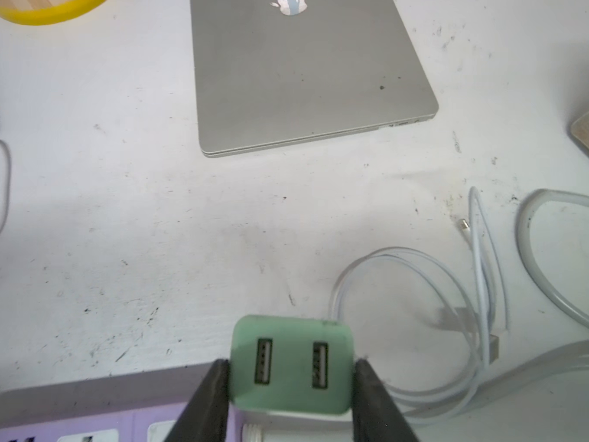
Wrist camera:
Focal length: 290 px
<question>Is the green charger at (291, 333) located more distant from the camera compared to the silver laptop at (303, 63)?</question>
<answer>no</answer>
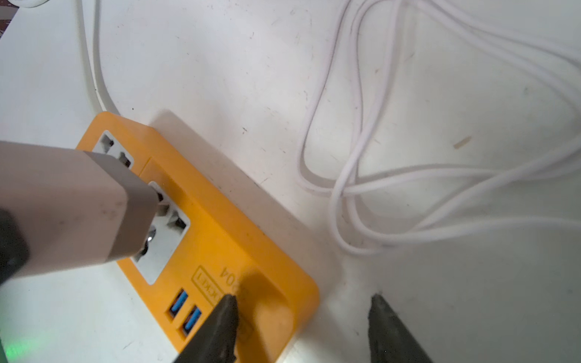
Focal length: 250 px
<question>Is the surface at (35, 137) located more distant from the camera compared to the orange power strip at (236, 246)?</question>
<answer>yes</answer>
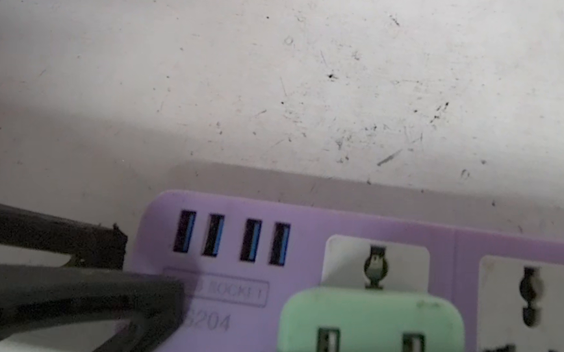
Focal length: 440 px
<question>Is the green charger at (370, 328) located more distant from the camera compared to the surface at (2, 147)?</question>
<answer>no</answer>
